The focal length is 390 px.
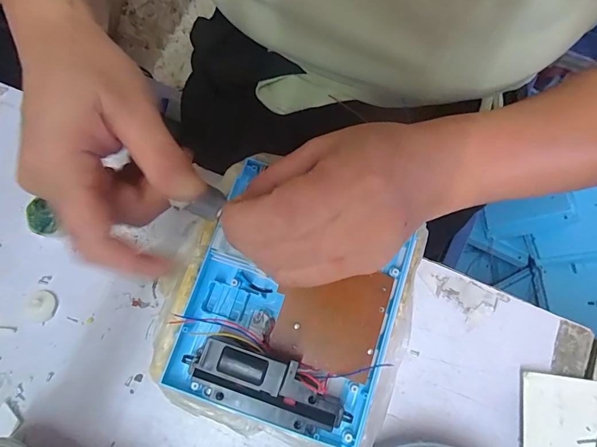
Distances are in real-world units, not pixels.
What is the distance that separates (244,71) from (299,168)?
0.21 meters

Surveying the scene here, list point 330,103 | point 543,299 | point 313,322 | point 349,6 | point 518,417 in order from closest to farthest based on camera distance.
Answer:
point 349,6 < point 313,322 < point 518,417 < point 330,103 < point 543,299

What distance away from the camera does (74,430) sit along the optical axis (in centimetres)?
27.6

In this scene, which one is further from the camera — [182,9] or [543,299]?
[182,9]

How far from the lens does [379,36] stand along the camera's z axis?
0.23 m

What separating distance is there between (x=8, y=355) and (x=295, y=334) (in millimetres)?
218

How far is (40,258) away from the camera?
30.5 centimetres

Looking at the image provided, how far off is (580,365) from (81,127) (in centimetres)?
36.5

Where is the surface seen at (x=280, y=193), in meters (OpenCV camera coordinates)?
(-0.007, -0.012, 0.151)

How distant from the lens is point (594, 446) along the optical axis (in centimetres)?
27.2

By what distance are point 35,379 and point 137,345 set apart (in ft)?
0.25

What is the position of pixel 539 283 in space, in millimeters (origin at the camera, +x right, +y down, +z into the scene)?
(415, 103, 667)

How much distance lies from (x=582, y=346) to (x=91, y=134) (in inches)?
14.24

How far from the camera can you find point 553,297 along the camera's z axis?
655mm

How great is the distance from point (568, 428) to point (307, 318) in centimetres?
20.4

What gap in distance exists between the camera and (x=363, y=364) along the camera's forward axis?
0.25m

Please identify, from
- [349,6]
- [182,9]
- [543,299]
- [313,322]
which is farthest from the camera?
[182,9]

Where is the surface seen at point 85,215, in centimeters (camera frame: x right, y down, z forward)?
(-9.3, -0.4, 16.9)

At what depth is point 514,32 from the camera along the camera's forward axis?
20.6 cm

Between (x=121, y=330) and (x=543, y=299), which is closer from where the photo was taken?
(x=121, y=330)

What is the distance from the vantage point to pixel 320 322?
25.7cm

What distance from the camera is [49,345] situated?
29.0cm

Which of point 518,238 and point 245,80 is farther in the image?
point 518,238
